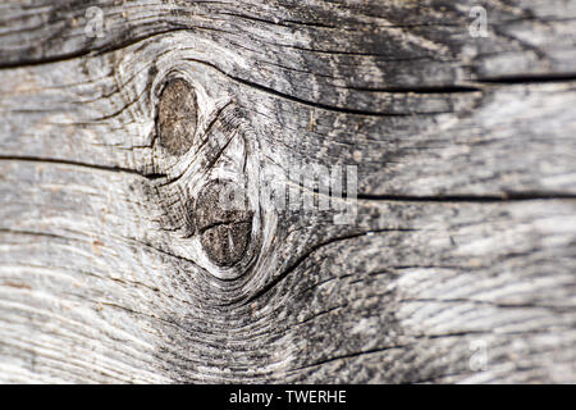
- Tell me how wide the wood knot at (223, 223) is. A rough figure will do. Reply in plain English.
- Around 2 cm across.
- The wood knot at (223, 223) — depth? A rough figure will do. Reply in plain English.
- 24 cm.
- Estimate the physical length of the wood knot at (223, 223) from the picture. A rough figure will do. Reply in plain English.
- My estimate is 3 cm.
